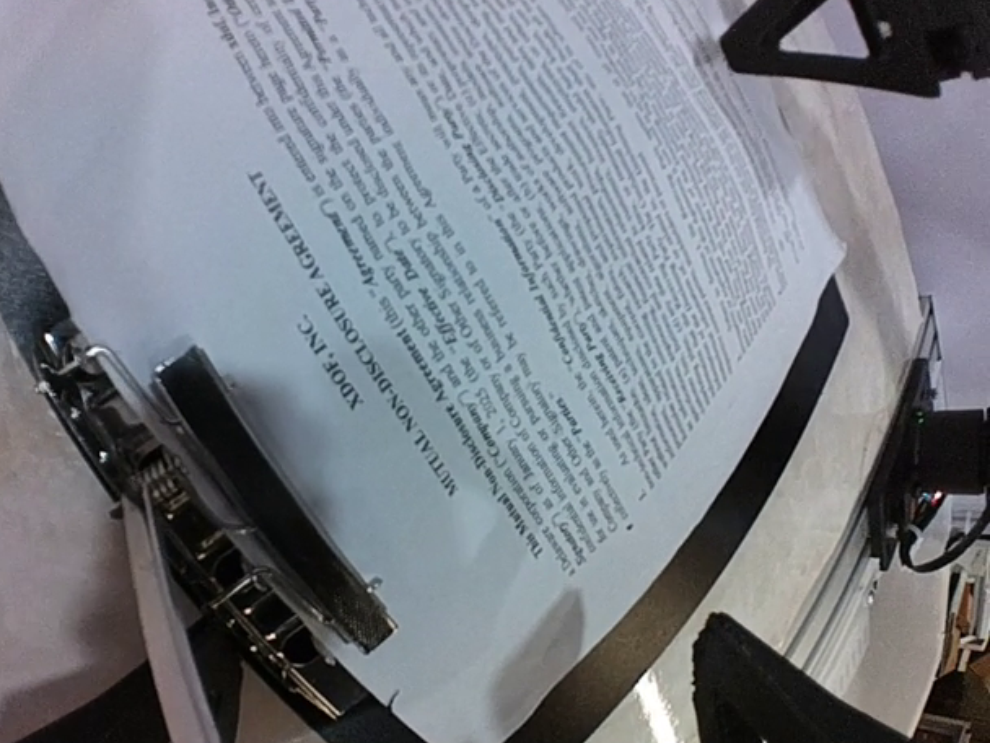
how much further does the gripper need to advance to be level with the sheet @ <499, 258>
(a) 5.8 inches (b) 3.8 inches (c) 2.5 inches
c
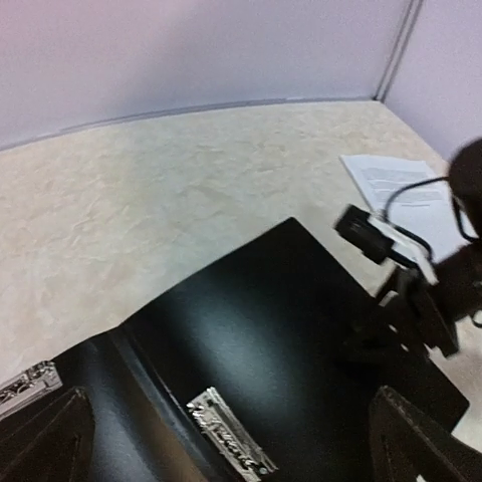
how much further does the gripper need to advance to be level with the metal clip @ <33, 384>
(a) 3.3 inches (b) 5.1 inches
b
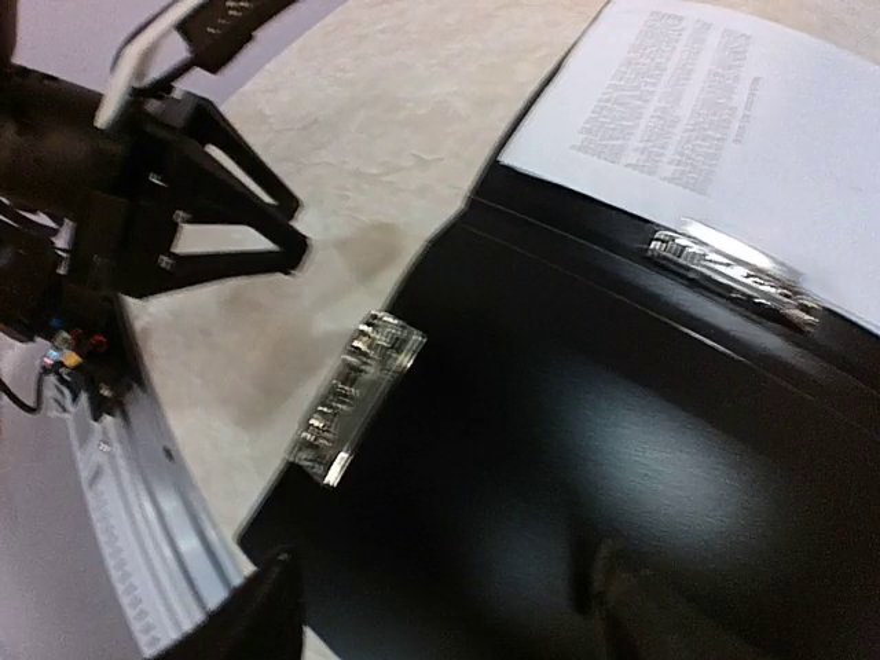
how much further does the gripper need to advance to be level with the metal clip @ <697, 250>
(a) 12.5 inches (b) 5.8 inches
b
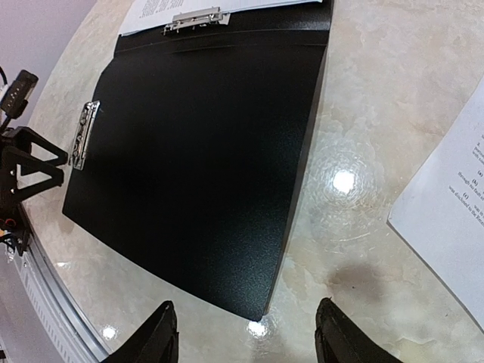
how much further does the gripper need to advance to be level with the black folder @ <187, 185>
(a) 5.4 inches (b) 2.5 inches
a
